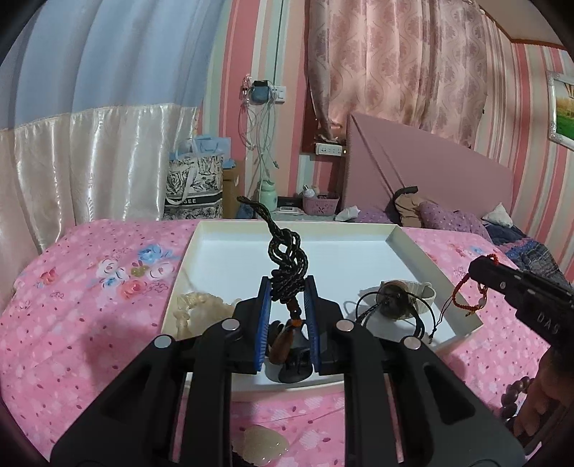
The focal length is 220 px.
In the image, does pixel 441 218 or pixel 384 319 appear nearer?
pixel 384 319

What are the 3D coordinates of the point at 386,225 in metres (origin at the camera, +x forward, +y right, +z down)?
(0.361, 0.175, -0.006)

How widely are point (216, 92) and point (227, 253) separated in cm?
102.9

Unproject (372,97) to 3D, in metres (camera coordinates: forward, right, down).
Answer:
(1.032, 0.488, -0.744)

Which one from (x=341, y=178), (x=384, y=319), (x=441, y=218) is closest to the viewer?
(x=384, y=319)

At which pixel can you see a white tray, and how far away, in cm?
[413, 244], 31.4 cm

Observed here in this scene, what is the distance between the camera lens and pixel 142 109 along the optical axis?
17.66 inches

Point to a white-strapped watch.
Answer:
[420,291]

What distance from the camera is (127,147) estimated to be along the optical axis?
45.0cm

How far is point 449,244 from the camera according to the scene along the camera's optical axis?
1.202 feet

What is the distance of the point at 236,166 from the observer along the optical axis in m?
0.988

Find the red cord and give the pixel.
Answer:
(463,295)

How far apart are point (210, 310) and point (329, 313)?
130 mm

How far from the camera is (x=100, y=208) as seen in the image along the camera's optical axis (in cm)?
41.7

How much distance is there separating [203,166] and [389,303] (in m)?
0.734

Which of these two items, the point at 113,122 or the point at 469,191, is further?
the point at 469,191

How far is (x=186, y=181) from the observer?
0.707 metres

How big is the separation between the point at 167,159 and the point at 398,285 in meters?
0.653

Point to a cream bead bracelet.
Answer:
(194,305)

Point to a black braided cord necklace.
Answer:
(287, 252)

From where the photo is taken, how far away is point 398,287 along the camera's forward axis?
208mm

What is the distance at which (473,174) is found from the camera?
121.0cm
